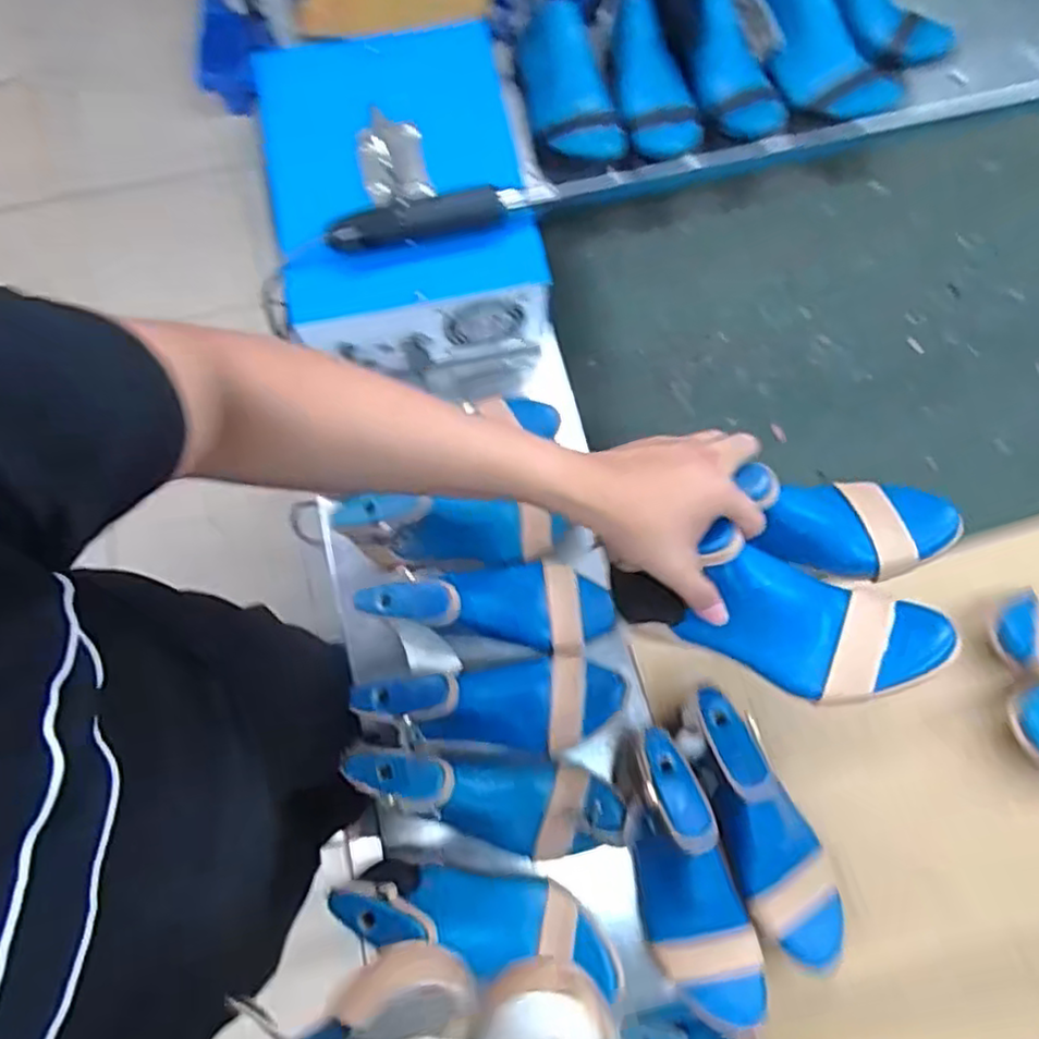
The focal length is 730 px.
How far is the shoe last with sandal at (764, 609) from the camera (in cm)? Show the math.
Opposite edges: (610, 566), (899, 688)
Actual size ≈ 22.0 cm
Size in the image = √((899 − 610)² + (688 − 566)²) = 314 px
Depth = focal length × actual size / size in the image = 730 × 22.0 / 314 = 51.1 cm
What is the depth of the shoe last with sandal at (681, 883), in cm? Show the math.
Opposite edges: (628, 734), (736, 1038)
Actual size ≈ 28.3 cm
Size in the image = √((736 − 628)² + (1038 − 734)²) = 323 px
Depth = focal length × actual size / size in the image = 730 × 28.3 / 323 = 64.0 cm
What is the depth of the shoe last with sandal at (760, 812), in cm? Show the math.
Opposite edges: (705, 686), (823, 971)
Actual size ≈ 27.1 cm
Size in the image = √((823 − 705)² + (971 − 686)²) = 308 px
Depth = focal length × actual size / size in the image = 730 × 27.1 / 308 = 64.2 cm
